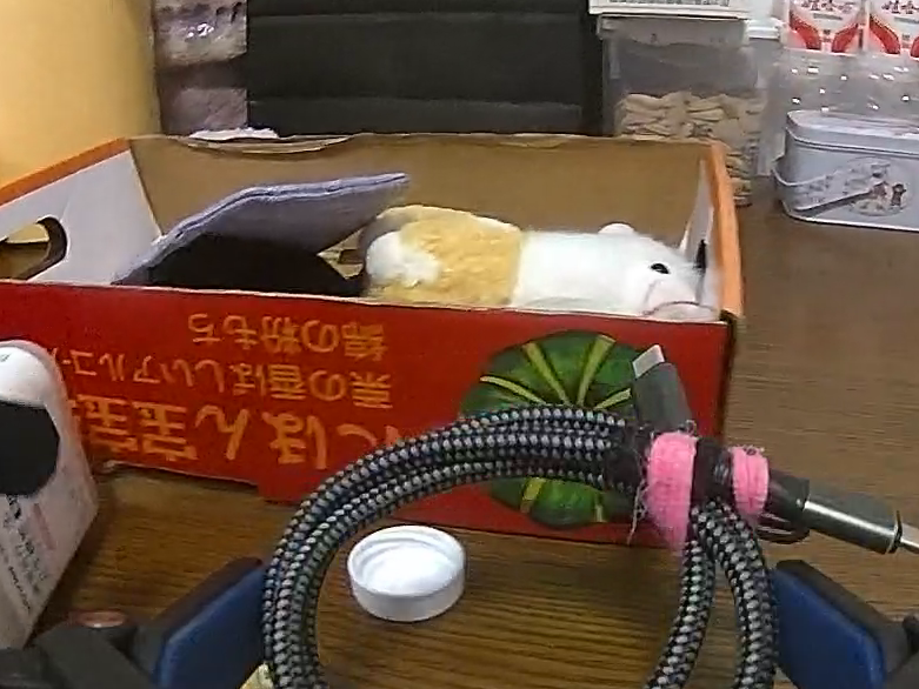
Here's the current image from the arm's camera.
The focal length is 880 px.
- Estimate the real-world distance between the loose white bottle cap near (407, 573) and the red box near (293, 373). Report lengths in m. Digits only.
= 0.063
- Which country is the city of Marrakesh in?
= Marrakesh is in Morocco.
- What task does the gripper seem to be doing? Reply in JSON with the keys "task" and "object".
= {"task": "holding or moving a bundled item, perhaps to put it in the box", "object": "coiled braided cable"}
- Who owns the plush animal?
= The photo can't tell.
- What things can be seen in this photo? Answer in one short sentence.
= There is a coiled braided cable, a cardboard box with a plush animal in it, a white cap, a metal tin and some clear containers on a wooden surface.
